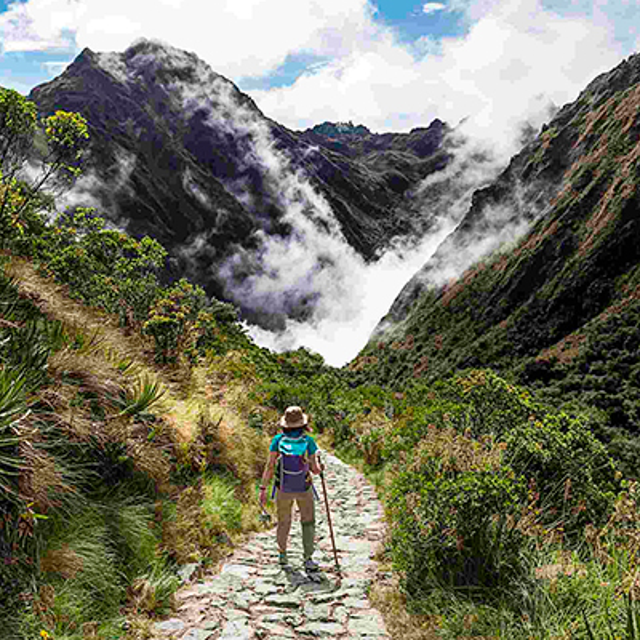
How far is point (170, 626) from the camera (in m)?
4.24
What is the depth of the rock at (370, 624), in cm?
434.8
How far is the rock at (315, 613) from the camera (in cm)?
467.6
